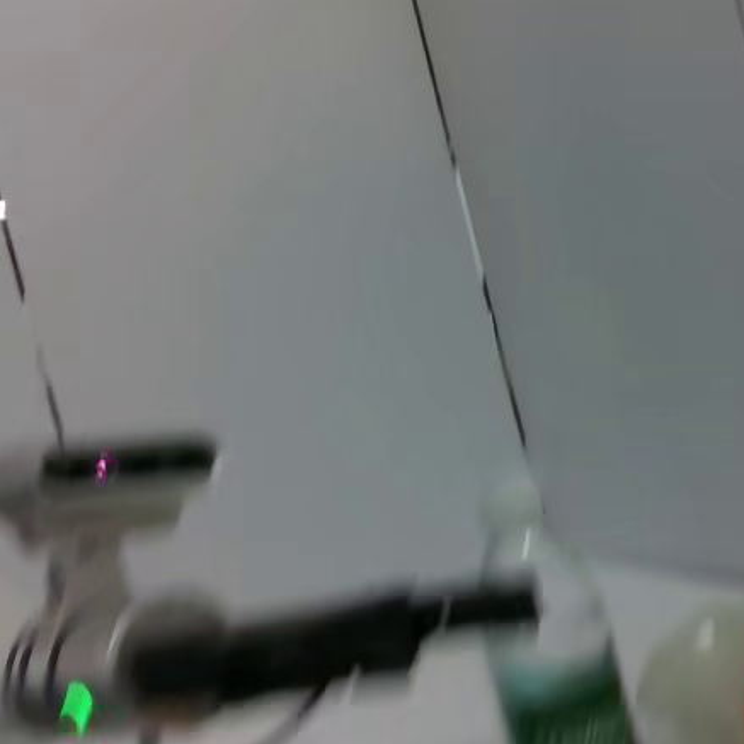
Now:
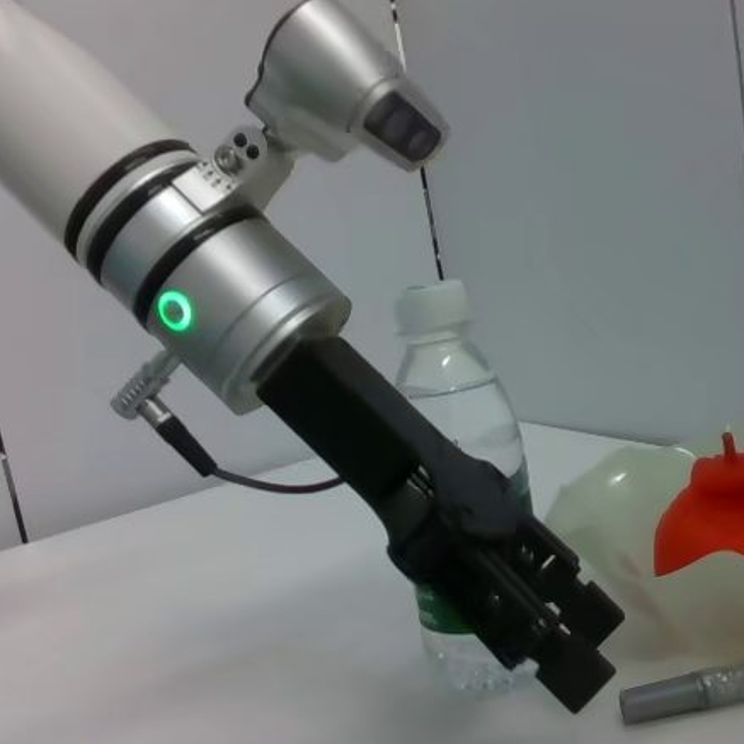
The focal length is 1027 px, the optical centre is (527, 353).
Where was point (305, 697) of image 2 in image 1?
out of view
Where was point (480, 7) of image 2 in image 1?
[540, 169]
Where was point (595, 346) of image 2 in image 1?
[676, 484]
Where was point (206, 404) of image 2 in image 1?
[304, 564]
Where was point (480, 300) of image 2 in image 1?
[560, 441]
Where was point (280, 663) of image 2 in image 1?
out of view
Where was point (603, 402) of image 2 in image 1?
[689, 540]
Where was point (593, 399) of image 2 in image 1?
[679, 537]
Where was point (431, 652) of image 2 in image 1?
out of view
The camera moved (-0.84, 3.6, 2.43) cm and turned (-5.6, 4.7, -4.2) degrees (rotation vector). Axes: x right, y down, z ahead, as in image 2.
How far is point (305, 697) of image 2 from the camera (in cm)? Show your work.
Match in image 1: out of view, so can't triangulate
Depth by eye ≈ 48.0 cm
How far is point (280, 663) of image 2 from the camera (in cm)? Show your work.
Match in image 1: out of view, so can't triangulate
Depth by eye ≈ 52.4 cm
